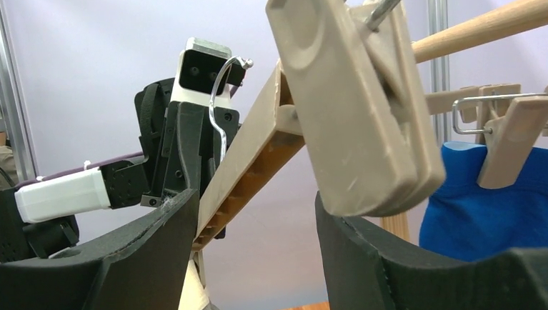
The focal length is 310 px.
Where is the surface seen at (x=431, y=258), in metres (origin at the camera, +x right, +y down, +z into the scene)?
(0.035, 0.023, 0.069)

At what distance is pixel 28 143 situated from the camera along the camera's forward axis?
0.67 m

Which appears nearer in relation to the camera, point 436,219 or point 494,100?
point 494,100

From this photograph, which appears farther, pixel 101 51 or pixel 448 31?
pixel 101 51

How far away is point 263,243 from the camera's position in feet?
2.59

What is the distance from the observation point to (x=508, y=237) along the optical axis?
0.18 metres

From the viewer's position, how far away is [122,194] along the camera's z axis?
363mm

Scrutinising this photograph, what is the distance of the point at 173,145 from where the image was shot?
0.830 feet

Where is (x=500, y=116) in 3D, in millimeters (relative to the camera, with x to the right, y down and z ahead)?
(122, -21, 166)

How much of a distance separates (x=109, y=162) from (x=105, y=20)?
1.555 ft

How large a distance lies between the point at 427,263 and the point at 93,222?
2.696 ft

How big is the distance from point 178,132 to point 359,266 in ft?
0.66

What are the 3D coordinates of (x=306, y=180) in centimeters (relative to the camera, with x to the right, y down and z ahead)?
(8.3, 6.5, 78.7)

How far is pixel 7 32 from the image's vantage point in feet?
2.13

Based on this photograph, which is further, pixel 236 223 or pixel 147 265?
pixel 236 223

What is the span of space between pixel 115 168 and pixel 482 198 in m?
0.36

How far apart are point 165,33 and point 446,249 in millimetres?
703

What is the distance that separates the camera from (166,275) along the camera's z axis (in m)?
0.10

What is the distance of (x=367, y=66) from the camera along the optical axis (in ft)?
0.18

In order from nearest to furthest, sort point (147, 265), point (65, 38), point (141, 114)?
1. point (147, 265)
2. point (141, 114)
3. point (65, 38)

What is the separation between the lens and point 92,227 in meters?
0.73

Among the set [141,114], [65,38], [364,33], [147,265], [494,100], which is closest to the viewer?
[364,33]
